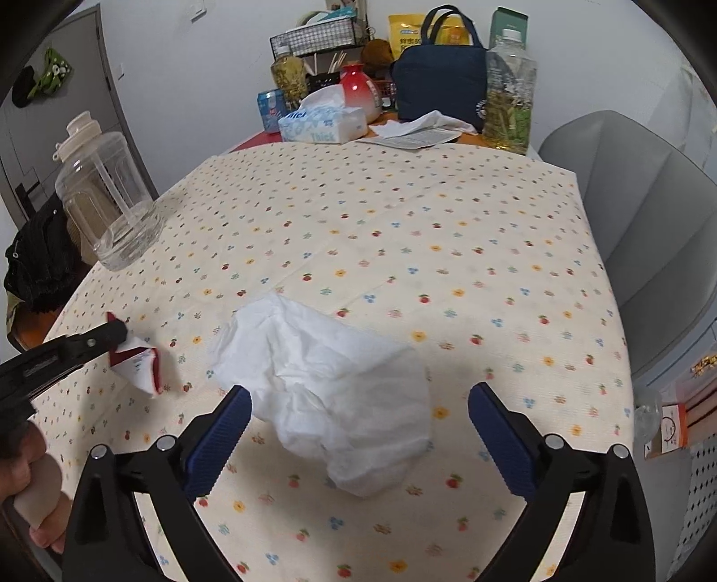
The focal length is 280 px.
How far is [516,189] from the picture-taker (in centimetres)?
27.5

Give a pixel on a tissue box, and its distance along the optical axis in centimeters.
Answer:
(323, 123), 37.2 centimeters

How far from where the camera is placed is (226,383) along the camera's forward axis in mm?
150

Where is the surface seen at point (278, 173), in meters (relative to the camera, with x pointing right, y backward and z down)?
(-0.115, -0.351, -0.191)

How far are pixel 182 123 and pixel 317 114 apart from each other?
1.058m

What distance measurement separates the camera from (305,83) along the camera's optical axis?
21.15 inches

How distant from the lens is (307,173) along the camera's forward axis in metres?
0.338

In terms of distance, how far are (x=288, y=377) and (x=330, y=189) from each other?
0.761ft

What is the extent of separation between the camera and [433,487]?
4.46 inches

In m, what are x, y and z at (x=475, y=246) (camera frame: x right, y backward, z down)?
(0.100, -0.216, -0.052)

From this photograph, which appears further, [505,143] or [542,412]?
[505,143]

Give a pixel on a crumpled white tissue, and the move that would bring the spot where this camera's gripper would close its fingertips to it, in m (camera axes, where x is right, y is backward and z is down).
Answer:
(332, 381), offset (-0.016, -0.026, 0.007)

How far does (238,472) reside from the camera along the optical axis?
12.4cm

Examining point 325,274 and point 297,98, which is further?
point 297,98

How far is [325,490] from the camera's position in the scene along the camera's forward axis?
0.118 meters

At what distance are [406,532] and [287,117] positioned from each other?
567 mm

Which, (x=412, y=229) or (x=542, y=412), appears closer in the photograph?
(x=542, y=412)

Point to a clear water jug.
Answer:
(105, 193)

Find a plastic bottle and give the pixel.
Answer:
[511, 90]

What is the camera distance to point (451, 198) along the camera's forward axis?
0.264 metres

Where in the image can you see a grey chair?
[645,233]

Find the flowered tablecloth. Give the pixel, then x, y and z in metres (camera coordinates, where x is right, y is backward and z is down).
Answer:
[403, 233], at (0.040, -0.232, -0.064)

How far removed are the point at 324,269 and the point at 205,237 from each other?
0.548 ft
